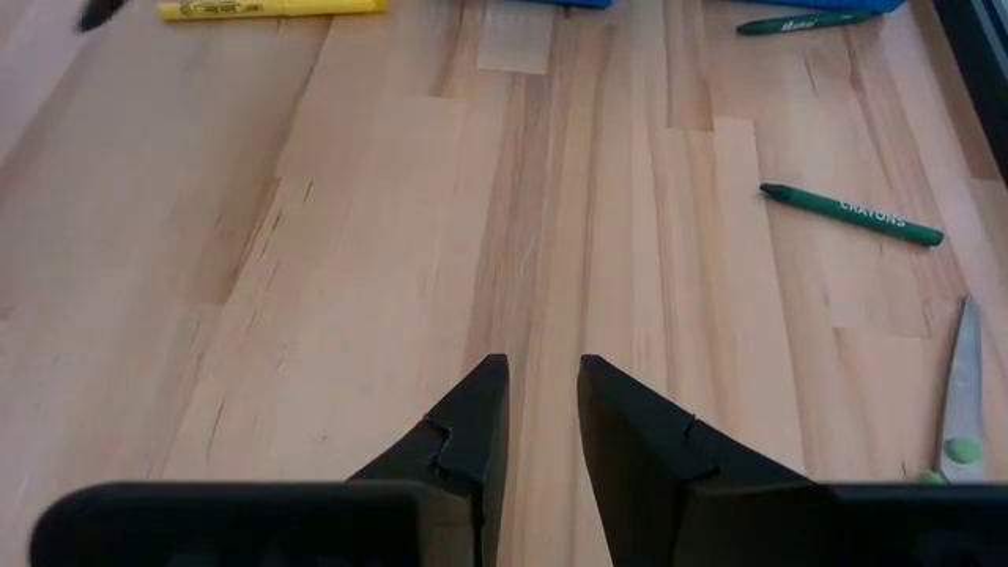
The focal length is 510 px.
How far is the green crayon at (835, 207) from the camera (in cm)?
24.0
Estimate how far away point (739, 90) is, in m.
0.298
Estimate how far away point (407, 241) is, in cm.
24.6
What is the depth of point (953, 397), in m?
0.218
